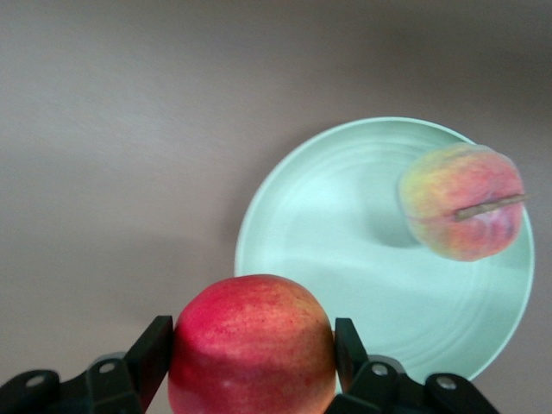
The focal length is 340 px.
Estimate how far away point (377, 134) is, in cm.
25.9
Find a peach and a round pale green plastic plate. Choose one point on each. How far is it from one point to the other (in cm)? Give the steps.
Peach: at (462, 197), depth ≈ 20.8 cm
Round pale green plastic plate: at (324, 226), depth ≈ 27.1 cm
Gap across the image ≈ 8.1 cm
Depth gap = 27.1 - 20.8 = 6.3 cm
Total distance = sqrt(gap across the image^2 + depth gap^2) = sqrt(8.1^2 + 6.3^2) = 10.3 cm
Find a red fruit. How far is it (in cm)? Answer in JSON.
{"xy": [254, 348], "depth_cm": 13.1}
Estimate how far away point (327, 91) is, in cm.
26.5
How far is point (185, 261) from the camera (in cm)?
27.5
